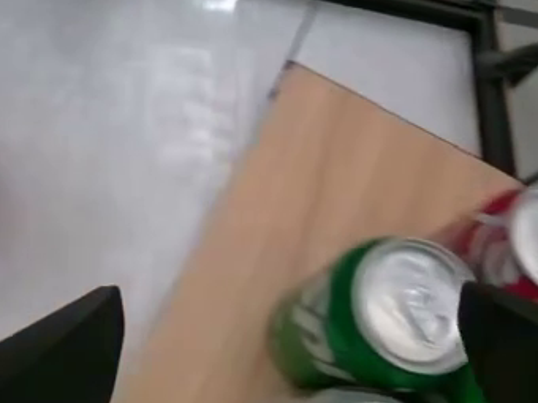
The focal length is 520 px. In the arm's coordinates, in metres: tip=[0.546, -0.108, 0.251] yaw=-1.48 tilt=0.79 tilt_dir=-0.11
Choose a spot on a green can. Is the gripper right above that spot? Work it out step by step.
Green can: at (364, 324)
Spot straight below the gripper: (185, 400)
Offset right in the image ≈ 0.056 m
Offset up in the image ≈ 0.019 m
Image right, in the arm's axes = (cos(yaw), sin(yaw)) = (cos(-1.48), sin(-1.48)) = (0.091, -0.996)
Image up, in the arm's axes = (-sin(yaw), cos(yaw)) = (0.996, 0.091)
Move = offset right × image right + offset up × image up = 0.056 × (0.091, -0.996) + 0.019 × (0.996, 0.091) = (0.024, -0.054) m
Goal = tip + move = (0.546, -0.108) + (0.024, -0.054) = (0.570, -0.162) m
Length of the move = √(0.024² + (-0.054)²) = 0.059 m
Lined up (within 0.02 m)? 0.059 ≥ 0.02, so no
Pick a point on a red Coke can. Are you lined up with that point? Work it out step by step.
Red Coke can: at (537, 244)
Spot straight below the gripper: (185, 400)
Offset right in the image ≈ 0.138 m
Offset up in the image ≈ 0.057 m
Image right, in the arm's axes = (cos(yaw), sin(yaw)) = (cos(-1.48), sin(-1.48)) = (0.091, -0.996)
Image up, in the arm's axes = (-sin(yaw), cos(yaw)) = (0.996, 0.091)
Move = offset right × image right + offset up × image up = 0.138 × (0.091, -0.996) + 0.057 × (0.996, 0.091) = (0.069, -0.132) m
Goal = tip + move = (0.546, -0.108) + (0.069, -0.132) = (0.615, -0.240) m
Length of the move = √(0.069² + (-0.132)²) = 0.149 m
Lined up (within 0.02 m)? 0.149 ≥ 0.02, so no
